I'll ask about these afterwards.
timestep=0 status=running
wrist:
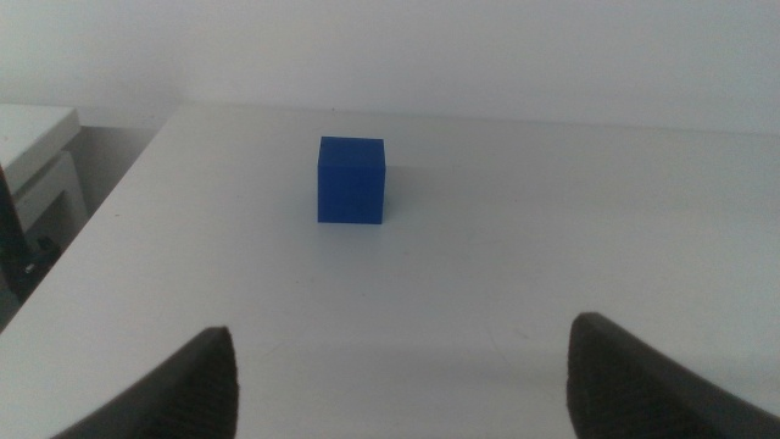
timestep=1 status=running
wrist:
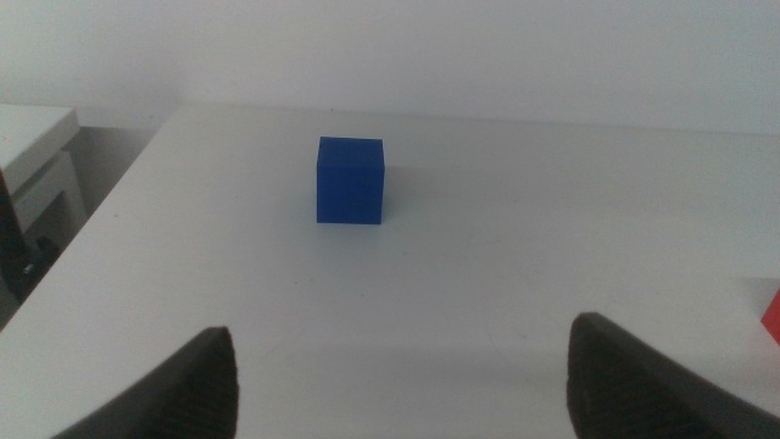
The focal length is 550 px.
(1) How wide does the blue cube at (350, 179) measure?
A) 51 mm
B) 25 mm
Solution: A) 51 mm
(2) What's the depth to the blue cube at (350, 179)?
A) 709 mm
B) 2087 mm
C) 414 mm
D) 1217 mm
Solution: C) 414 mm
